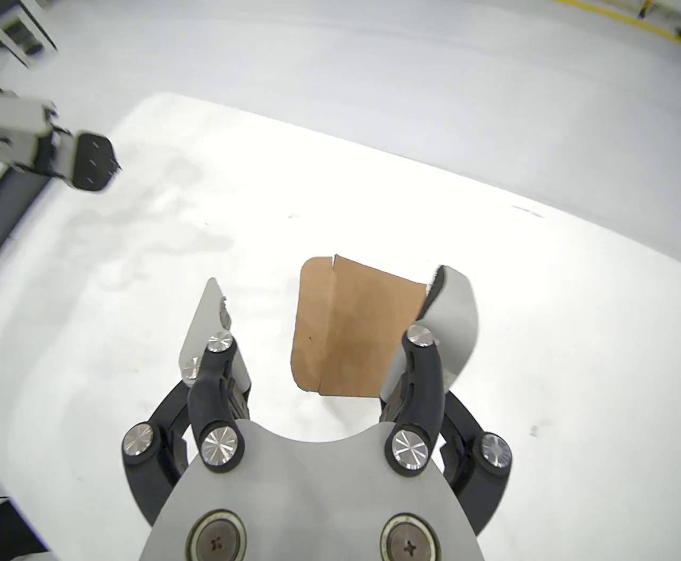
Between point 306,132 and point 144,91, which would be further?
point 144,91

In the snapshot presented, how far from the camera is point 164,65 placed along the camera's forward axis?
159.1cm

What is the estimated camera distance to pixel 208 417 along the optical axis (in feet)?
0.211

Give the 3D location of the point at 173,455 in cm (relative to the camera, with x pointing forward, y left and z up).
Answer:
(7.3, 4.2, -5.2)

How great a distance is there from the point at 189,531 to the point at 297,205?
30.9 cm

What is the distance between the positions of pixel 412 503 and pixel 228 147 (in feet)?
1.401

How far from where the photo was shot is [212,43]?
5.269ft

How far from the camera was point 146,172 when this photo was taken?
38.2 cm

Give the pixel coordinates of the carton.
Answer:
(347, 336)

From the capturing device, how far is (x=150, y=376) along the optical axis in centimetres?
28.0

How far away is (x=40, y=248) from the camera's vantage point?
0.366 metres

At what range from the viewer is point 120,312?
1.021ft

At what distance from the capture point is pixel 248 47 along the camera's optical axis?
152.9 centimetres

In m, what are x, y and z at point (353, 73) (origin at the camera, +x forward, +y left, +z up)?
(1.330, -0.187, 1.099)

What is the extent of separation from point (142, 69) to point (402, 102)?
1699 mm

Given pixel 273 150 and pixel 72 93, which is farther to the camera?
pixel 72 93

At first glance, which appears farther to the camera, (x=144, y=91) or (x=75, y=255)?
(x=144, y=91)

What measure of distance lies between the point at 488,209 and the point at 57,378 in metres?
0.544
